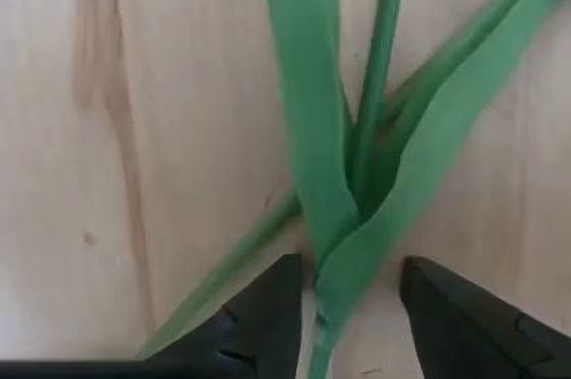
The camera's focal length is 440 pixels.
### From the wrist camera's point of view, how high or low is the leafy green stem at pixel (344,239) relative to the gripper's aim in inches?
0.5 in up in the tool frame.

### please estimate depth for the leafy green stem at pixel (344,239)
I need it in inches.
Roughly 3.8 in.

